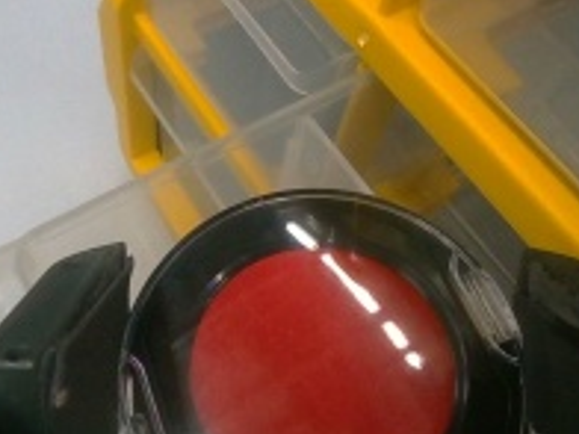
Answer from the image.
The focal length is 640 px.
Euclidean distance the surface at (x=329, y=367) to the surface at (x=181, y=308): 2cm.
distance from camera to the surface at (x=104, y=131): 38cm.
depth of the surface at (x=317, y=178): 15cm.
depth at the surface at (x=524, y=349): 8cm.
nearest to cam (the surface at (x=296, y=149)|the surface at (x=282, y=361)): The surface at (x=282, y=361).
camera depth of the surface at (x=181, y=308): 9cm.
